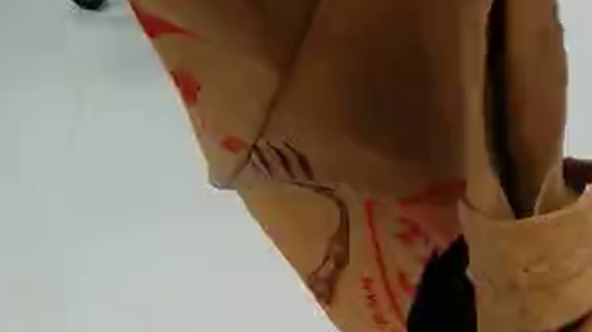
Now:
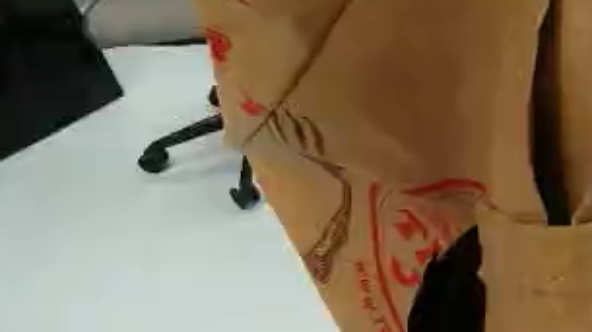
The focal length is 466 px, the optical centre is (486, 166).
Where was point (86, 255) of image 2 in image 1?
[0, 95]
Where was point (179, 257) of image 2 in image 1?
[109, 119]
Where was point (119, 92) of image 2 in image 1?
out of view
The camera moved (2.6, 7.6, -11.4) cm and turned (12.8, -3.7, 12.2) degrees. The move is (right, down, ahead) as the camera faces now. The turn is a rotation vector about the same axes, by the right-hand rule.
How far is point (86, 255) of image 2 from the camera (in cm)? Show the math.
In image 1: (0, 95)
Lens distortion: too large to triangulate
Depth by eye ≈ 121.8 cm
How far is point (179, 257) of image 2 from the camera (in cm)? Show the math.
In image 1: (109, 119)
Lens distortion: small
Without the rotation = (109, 119) rotated by (-12.8, 3.7, -12.2) degrees = (159, 298)
Shift in y = 298 − 257 = 41 px
Pixels from centre = 298 − 166 = 132 px
Depth = (focal length × move down − pixels from centre × move ahead) ÷ shift = (466 × 7.6 − 132 × (-11.4)) ÷ 41 = (3541.6 − (-1504.8)) ÷ 41 = 5046.4 ÷ 41 = 123.1 cm
